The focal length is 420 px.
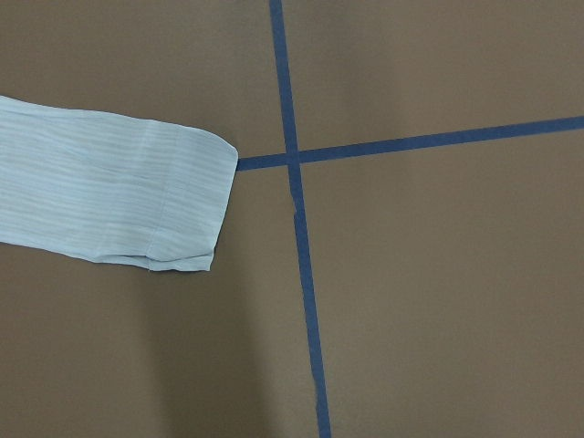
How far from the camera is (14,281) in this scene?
355 millimetres

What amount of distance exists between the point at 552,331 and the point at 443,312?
89 mm

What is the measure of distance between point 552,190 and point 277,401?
283 mm

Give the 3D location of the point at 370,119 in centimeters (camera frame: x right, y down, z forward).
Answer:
(6.3, -8.0, 34.3)

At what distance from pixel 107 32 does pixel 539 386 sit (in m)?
0.458

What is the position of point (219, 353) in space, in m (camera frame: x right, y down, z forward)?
(-0.062, 0.114, 0.353)

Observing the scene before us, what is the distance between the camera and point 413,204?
344 millimetres

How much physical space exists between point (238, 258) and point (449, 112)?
0.209 meters

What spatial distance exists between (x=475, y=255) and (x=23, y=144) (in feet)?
1.254

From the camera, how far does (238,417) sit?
0.351 meters

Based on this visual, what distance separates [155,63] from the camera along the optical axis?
1.134 feet

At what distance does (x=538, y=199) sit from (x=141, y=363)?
0.355 metres

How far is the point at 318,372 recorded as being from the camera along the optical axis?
0.349 metres

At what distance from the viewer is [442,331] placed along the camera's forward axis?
0.347m

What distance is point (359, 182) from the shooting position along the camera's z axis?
34.5 centimetres

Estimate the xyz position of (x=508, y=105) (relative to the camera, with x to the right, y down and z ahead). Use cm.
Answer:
(17.4, -9.1, 34.0)

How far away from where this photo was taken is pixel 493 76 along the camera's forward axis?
0.340 meters

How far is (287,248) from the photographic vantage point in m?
0.348
